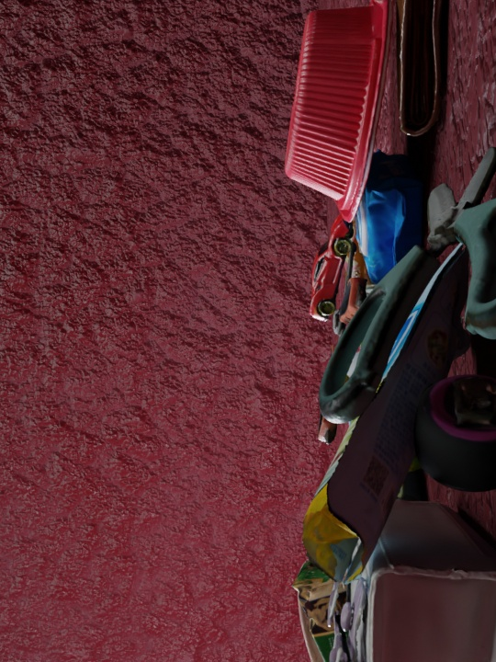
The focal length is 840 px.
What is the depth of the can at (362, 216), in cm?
89.1
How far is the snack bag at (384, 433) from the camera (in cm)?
46.4
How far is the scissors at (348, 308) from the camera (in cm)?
78.2
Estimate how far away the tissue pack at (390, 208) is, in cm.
76.0
